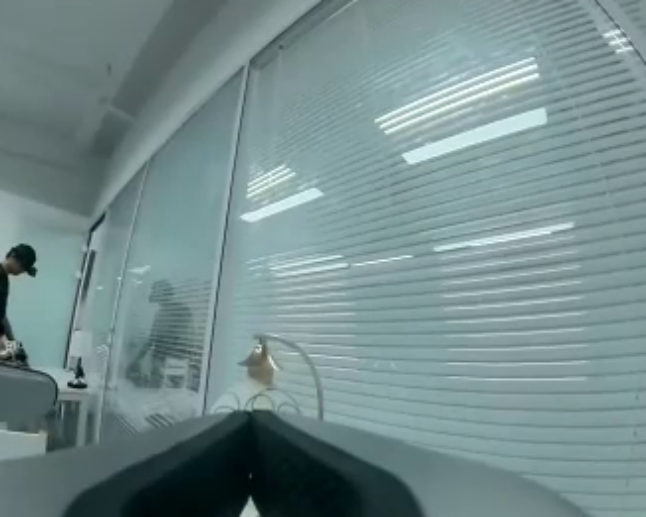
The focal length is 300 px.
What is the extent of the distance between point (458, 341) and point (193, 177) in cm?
121.4

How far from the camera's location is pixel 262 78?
108.0cm

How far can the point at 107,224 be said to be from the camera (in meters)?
2.258

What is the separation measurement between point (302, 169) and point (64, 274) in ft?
11.863

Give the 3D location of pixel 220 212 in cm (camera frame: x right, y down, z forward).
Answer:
(-35.1, -16.1, 99.3)

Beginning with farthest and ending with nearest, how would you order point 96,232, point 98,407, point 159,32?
1. point 96,232
2. point 159,32
3. point 98,407

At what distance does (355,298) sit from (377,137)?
1.181 ft

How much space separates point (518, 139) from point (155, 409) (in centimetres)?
133.8

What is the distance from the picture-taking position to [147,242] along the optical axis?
141.0 cm

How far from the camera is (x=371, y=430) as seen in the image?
498 millimetres

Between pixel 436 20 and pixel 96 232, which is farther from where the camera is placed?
pixel 96 232

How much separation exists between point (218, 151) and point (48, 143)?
11.738ft

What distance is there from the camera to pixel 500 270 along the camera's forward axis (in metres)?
0.454

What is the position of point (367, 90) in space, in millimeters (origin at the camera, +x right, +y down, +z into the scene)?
(127, -422, 717)

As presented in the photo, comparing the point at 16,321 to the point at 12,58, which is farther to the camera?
the point at 16,321

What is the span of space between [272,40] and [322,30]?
0.313 metres

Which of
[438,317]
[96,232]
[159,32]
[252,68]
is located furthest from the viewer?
[96,232]

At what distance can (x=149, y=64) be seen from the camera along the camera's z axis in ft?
7.102

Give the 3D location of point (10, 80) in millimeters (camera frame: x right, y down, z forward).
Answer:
(-3065, -1918, 1737)

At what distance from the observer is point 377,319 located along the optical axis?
559 millimetres

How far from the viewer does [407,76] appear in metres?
0.651

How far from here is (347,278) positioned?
0.621 meters

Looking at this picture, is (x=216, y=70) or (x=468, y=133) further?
(x=216, y=70)
